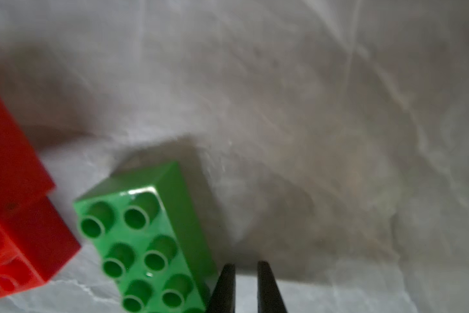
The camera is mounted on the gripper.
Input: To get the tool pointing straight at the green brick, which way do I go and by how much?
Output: Left by 3.5 cm; up by 3.7 cm
